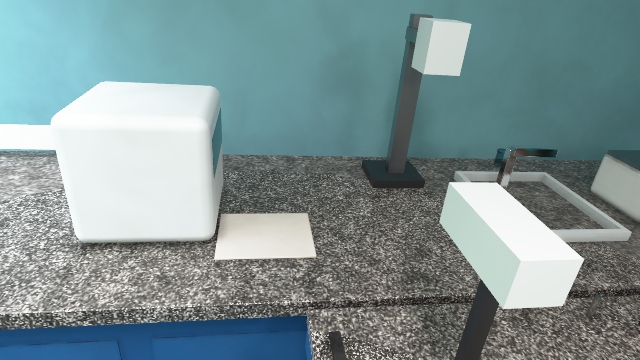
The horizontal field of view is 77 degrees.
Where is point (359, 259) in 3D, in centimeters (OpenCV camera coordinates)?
(13.6, 27.3, 138.4)

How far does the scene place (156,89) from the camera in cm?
144.2

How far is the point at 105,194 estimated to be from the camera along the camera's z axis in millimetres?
1250

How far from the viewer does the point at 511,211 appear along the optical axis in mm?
691

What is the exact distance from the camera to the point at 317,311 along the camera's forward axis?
3.740 ft

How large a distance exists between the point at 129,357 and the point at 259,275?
484 mm

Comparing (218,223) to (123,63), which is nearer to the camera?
(218,223)

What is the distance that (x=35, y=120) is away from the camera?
2150 millimetres

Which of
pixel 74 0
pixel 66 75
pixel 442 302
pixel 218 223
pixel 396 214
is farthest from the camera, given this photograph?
pixel 66 75

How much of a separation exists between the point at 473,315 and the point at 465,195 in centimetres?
23.1

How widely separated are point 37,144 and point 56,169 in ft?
0.616

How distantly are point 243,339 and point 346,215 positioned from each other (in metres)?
0.614

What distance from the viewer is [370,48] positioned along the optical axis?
2.222 metres

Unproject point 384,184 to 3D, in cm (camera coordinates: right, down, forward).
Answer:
(30.0, 2.1, 187.2)

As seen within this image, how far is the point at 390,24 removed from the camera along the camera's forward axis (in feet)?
7.147

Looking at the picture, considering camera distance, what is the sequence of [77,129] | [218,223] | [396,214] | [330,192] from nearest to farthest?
[77,129]
[218,223]
[396,214]
[330,192]

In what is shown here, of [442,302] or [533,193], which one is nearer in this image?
[442,302]

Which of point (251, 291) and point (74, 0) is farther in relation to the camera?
point (74, 0)

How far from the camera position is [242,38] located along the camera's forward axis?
2107 millimetres

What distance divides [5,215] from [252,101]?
4.089 ft

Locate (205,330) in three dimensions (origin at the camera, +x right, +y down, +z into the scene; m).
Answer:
(-0.359, 0.472, 1.262)

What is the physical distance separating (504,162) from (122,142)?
4.775 ft

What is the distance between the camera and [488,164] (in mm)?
2239
